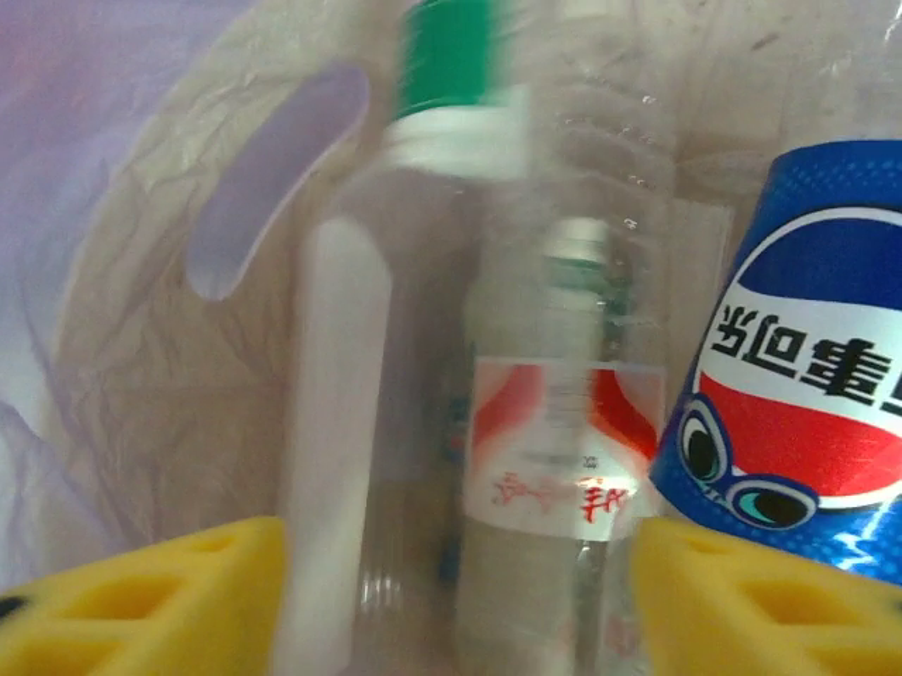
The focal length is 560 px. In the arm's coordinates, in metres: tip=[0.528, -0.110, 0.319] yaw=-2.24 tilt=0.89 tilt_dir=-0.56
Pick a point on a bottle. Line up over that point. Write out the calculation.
Bottle: pixel (781, 457)
Spot straight below the gripper: (489, 526)
Gap right in the image ~ 0.059 m
Gap up in the image ~ 0.011 m
Image right, in the arm's axes = (cos(yaw), sin(yaw)) = (cos(-2.24), sin(-2.24)) = (-0.620, -0.784)
Image up, in the arm's axes = (-sin(yaw), cos(yaw)) = (0.784, -0.620)
Move = gap right * image right + gap up * image up = 0.059 * (-0.620, -0.784) + 0.011 * (0.784, -0.620) = (-0.028, -0.053) m
Target = tip + move = (0.528, -0.110) + (-0.028, -0.053) = (0.500, -0.163) m
Length of the move = sqrt((-0.028)**2 + (-0.053)**2) = 0.060 m
Lined up before moving (within 0.02 m)? 0.060 >= 0.02, so no
